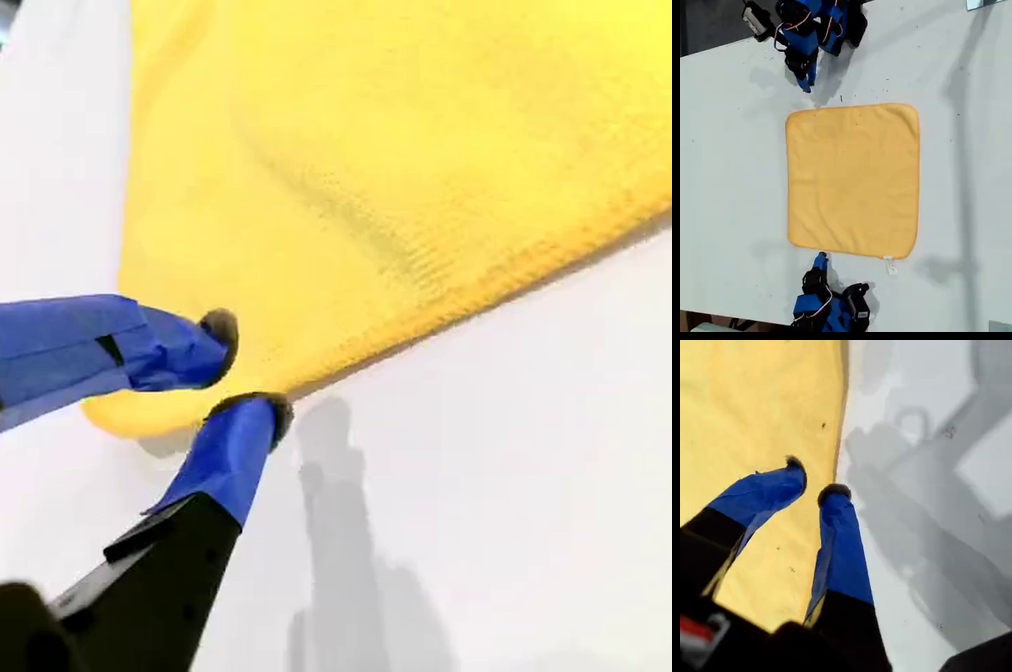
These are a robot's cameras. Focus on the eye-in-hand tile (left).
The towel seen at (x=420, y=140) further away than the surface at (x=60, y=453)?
nope
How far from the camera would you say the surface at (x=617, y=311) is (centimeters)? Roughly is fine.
11 centimeters
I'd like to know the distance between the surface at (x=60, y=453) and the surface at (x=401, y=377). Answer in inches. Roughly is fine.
7 inches
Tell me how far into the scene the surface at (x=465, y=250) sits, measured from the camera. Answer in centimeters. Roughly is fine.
13 centimeters
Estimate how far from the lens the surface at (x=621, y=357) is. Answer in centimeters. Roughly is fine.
11 centimeters
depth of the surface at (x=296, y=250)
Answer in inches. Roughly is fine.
7 inches
